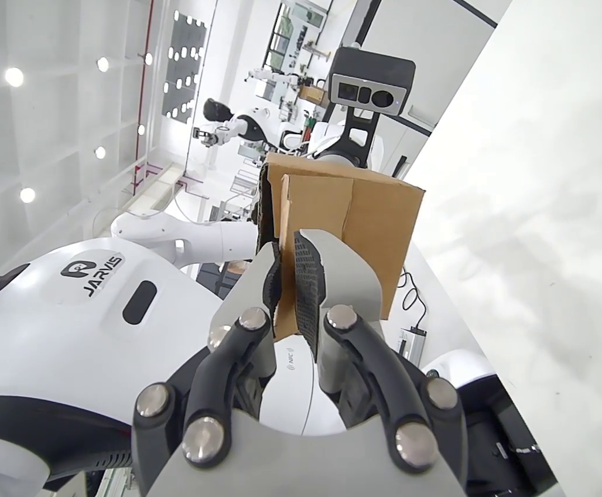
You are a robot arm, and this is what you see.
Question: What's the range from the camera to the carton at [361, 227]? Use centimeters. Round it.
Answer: 15 centimetres

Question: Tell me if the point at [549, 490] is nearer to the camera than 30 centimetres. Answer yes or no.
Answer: no

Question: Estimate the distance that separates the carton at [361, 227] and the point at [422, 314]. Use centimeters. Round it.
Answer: 160 centimetres

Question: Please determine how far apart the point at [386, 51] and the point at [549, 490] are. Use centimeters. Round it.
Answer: 122 centimetres

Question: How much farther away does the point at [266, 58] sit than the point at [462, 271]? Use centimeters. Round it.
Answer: 560 centimetres

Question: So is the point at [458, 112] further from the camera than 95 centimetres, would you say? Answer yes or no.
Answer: no

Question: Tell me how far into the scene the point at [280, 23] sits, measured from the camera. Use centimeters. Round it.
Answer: 579 centimetres

